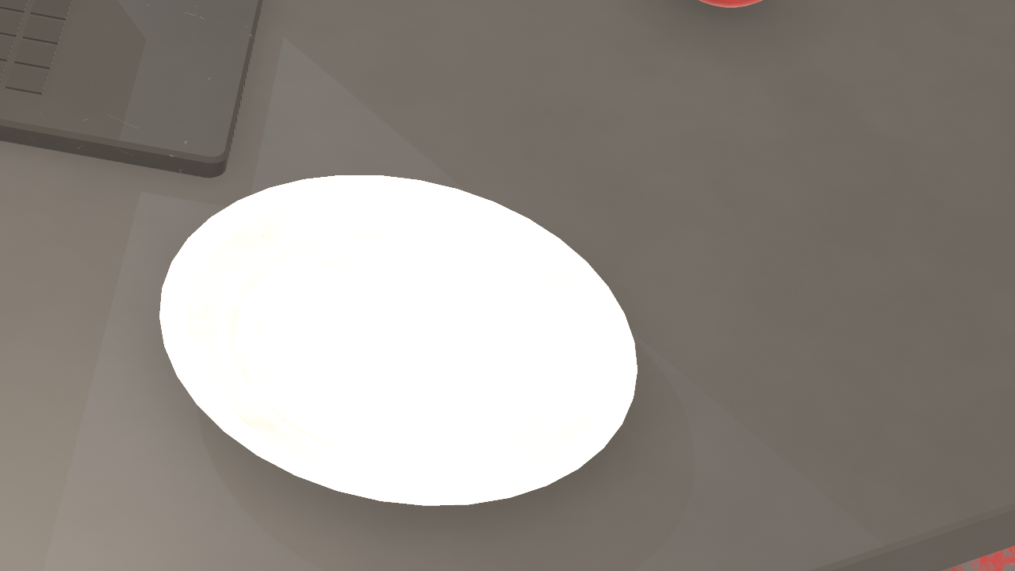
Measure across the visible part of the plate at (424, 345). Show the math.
Actual size ≈ 19.6 cm
Edge pixels: (162, 285), (633, 394)
Size in pixels = √((633 − 162)² + (394 − 285)²) = 483 px
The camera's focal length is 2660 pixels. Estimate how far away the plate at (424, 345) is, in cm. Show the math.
Depth = focal length × actual size ÷ size in pixels = 2660 × 19.6 ÷ 483 = 107.9 cm
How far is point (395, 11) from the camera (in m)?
1.283
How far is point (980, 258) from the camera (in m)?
1.223
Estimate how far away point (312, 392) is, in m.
1.069
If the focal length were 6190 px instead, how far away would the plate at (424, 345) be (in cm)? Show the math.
Depth = focal length × actual size ÷ size in pixels = 6190 × 19.6 ÷ 483 = 251.2 cm
